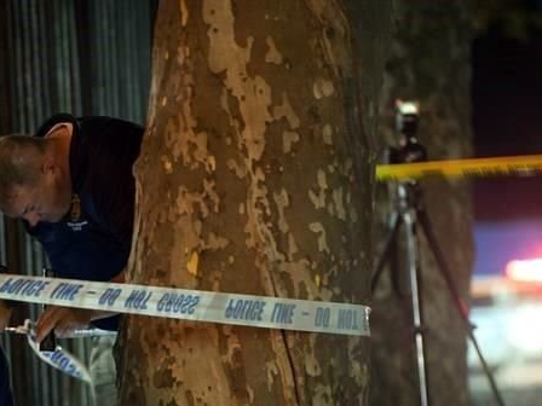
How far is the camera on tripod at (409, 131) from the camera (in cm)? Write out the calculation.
Edge pixels: (407, 100), (407, 163)
Actual span ≈ 28.4 cm
Apparent span = 163 − 100 = 63 px
Focal length ≈ 3330 px
Depth = focal length × actual span / apparent span = 3330 × 28.4 / 63 = 1501.1 cm
